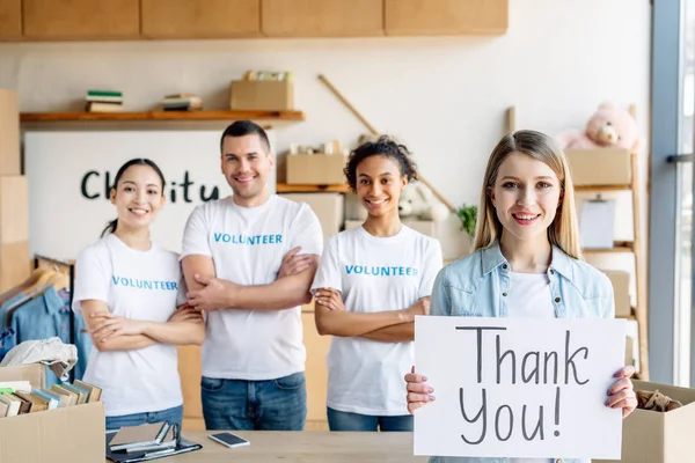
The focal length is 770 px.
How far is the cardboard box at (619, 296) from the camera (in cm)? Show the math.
Opposite edges: (614, 270), (628, 317)
Actual size: about 24.5 cm
Size in pixels = sqrt((628 - 614)^2 + (317 - 270)^2) = 49 px
Distance from the camera = focal length * actual size / size in pixels = 770 * 24.5 / 49 = 385.0 cm
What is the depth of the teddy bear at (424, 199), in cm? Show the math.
Opposite edges: (399, 209), (448, 209)
Actual size: about 26.9 cm
Size in pixels = 448 - 399 = 49 px
Distance from the camera = focal length * actual size / size in pixels = 770 * 26.9 / 49 = 422.7 cm
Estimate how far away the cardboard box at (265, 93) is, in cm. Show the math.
Opposite edges: (230, 95), (293, 96)
Actual size: about 34.9 cm
Size in pixels = sqrt((293 - 230)^2 + (96 - 95)^2) = 63 px
Distance from the camera = focal length * actual size / size in pixels = 770 * 34.9 / 63 = 426.6 cm
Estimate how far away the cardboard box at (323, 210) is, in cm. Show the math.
Opposite edges: (281, 195), (343, 195)
Actual size: about 33.2 cm
Size in pixels = 343 - 281 = 62 px
Distance from the camera = focal length * actual size / size in pixels = 770 * 33.2 / 62 = 412.3 cm
